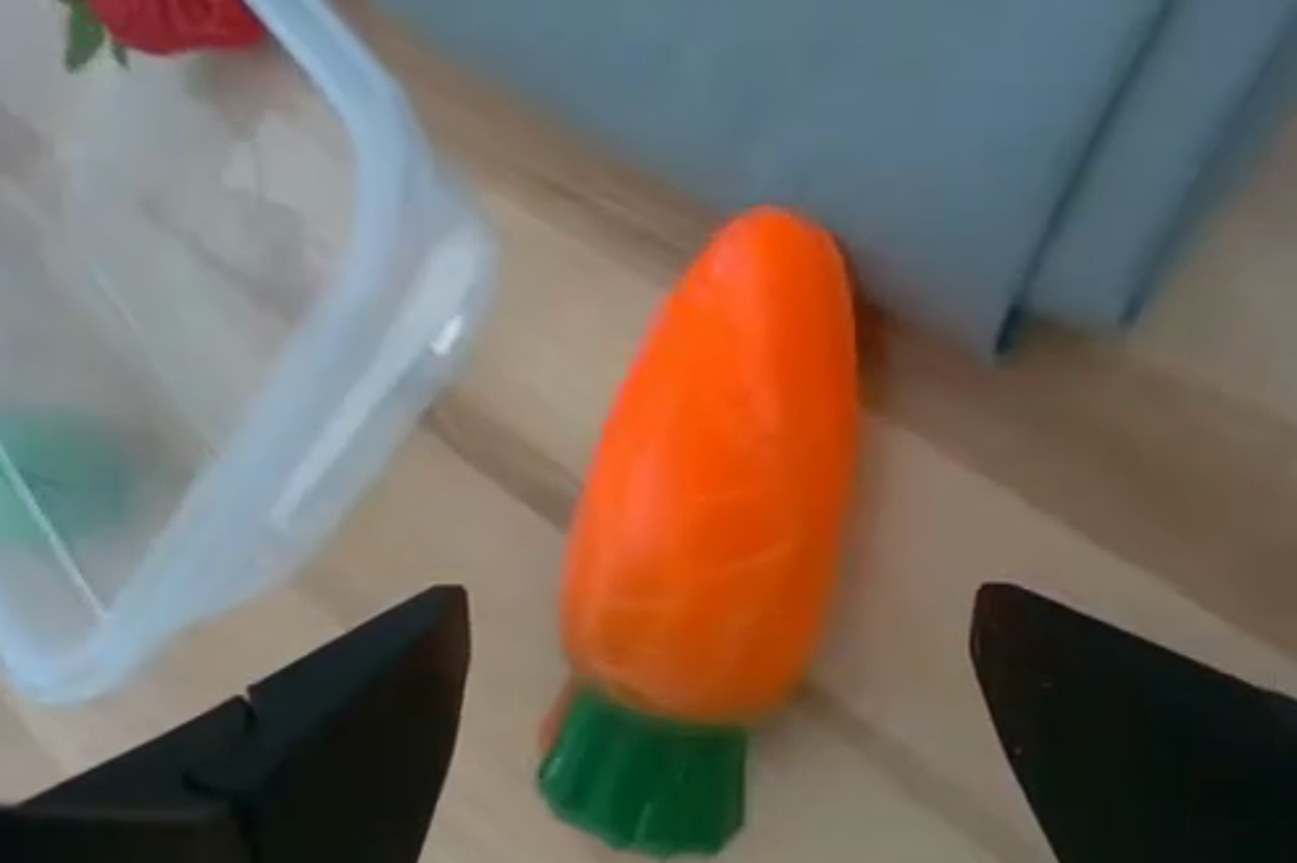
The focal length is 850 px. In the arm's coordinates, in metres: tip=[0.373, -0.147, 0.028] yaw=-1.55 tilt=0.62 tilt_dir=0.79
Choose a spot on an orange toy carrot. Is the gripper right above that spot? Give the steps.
Orange toy carrot: pixel (701, 567)
Spot straight below the gripper: (739, 627)
Gap right in the picture: about -0.004 m
Gap up in the picture: about 0.008 m
Picture right, in the arm's axes = (cos(yaw), sin(yaw)) = (cos(-1.55), sin(-1.55)) = (0.021, -1.000)
Picture up, in the arm's axes = (-sin(yaw), cos(yaw)) = (1.000, 0.021)
Move = gap right * picture right + gap up * picture up = -0.004 * (0.021, -1.000) + 0.008 * (1.000, 0.021) = (0.008, 0.004) m
Goal = tip + move = (0.373, -0.147) + (0.008, 0.004) = (0.381, -0.143) m
Distance to move = sqrt(0.008^2 + 0.004^2) = 0.009 m
Lined up (within 0.02 m)? 0.009 < 0.02, so yes
